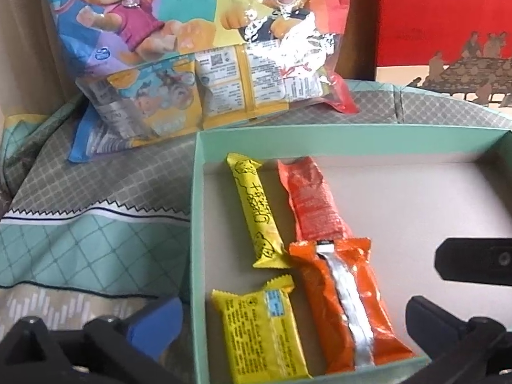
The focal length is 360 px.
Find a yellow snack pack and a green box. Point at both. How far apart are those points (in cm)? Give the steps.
Yellow snack pack: pixel (265, 350), depth ~ 23.1 cm
Green box: pixel (422, 146), depth ~ 38.7 cm
Difference in the image plane ~ 24.1 cm
Depth difference = 38.7 - 23.1 = 15.6 cm
Distance = sqrt(difference in the image plane**2 + depth difference**2) = sqrt(24.1**2 + 15.6**2) = 28.7 cm
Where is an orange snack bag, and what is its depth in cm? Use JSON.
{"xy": [353, 322], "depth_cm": 24.3}
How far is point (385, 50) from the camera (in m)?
0.453
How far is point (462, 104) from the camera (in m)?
0.490
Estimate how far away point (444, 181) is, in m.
0.388
